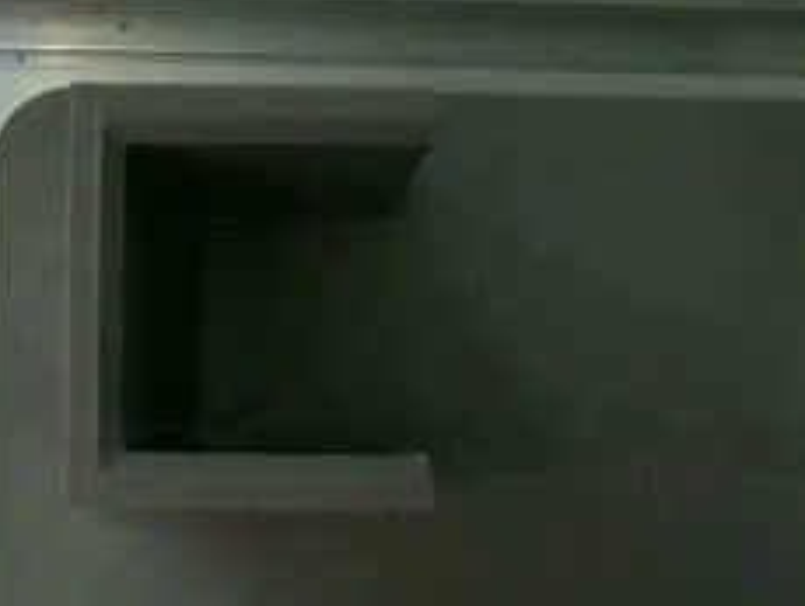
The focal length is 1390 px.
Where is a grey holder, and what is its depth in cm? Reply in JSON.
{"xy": [197, 183], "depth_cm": 14.6}
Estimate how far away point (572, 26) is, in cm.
17.1
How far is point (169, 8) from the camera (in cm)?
17.0
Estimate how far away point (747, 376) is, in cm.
16.4
